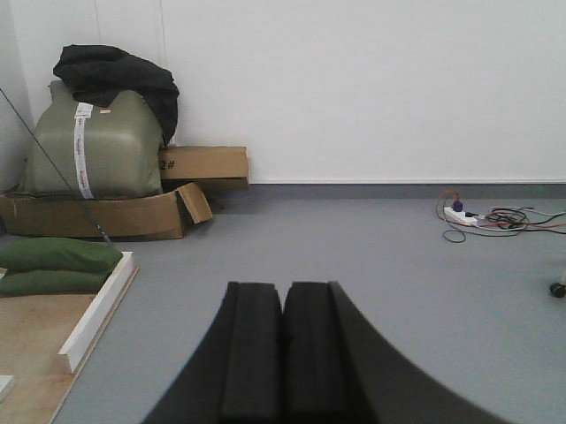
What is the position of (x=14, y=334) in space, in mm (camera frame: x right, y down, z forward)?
(-900, 460, 1476)

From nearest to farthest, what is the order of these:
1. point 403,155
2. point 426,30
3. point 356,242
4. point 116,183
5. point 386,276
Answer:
point 386,276 < point 116,183 < point 356,242 < point 426,30 < point 403,155

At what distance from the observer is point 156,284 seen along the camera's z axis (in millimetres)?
1795

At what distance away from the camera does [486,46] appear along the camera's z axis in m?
2.397

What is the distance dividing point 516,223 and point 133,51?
226.3cm

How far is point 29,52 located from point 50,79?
0.171 metres

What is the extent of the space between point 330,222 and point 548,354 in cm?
120.0

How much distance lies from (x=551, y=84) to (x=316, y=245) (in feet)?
5.350

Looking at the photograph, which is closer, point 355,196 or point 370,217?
point 370,217

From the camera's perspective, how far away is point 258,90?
2480mm

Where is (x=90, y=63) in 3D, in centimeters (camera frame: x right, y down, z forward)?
(-94.2, -65.8, 215.6)

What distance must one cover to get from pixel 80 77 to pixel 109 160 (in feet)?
1.515

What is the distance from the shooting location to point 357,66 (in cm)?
243.1

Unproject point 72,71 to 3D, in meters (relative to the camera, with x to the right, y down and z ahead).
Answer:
(-1.014, -0.611, 2.128)

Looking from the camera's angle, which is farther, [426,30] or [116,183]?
[426,30]

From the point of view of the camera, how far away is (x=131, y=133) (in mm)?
2082

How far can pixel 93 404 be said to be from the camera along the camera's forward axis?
1.222 metres

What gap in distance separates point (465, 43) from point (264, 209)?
1.430 m

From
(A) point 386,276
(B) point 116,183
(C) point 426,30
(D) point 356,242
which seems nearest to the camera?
(A) point 386,276

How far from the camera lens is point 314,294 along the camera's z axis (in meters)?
0.120

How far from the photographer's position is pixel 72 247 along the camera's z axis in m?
1.694

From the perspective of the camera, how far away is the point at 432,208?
2.566m

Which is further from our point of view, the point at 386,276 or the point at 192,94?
the point at 192,94
